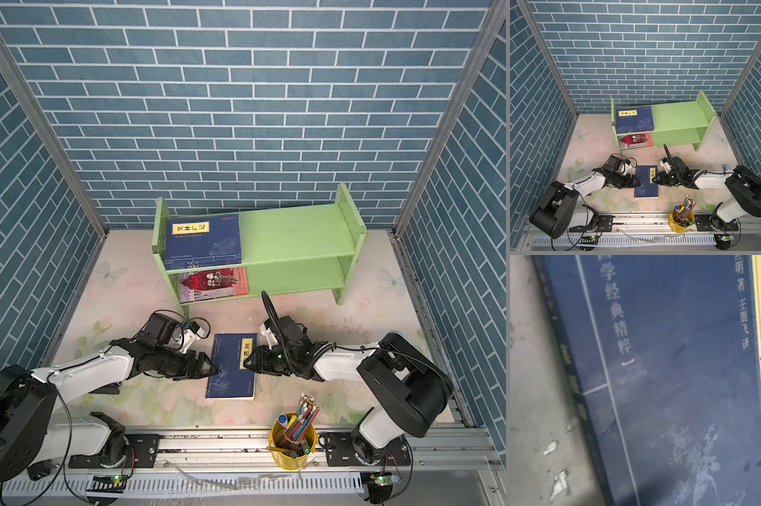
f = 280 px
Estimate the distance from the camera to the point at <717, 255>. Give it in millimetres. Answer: 107
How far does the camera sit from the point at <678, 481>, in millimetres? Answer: 109
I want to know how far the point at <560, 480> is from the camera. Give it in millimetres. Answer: 95
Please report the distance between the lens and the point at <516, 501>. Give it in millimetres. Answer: 88
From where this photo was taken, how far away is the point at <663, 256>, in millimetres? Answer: 96
